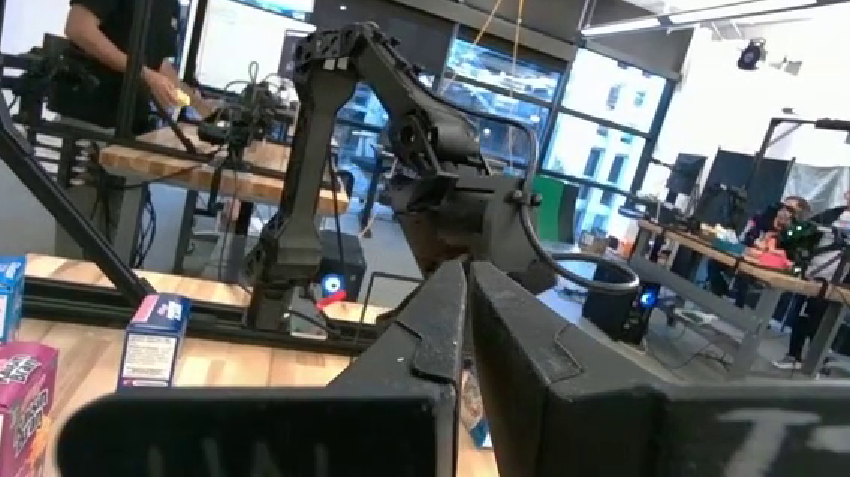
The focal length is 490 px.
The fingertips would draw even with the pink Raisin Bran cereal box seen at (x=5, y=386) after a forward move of 0.153 metres.
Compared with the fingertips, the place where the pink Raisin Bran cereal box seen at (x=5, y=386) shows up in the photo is lower.
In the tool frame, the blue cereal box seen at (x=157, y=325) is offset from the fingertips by 0.253 metres left, 0.196 metres down and 0.269 metres forward.
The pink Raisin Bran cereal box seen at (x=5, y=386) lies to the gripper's left.
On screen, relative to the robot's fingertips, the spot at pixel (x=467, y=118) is higher.
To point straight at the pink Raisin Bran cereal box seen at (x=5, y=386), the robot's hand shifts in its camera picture down.
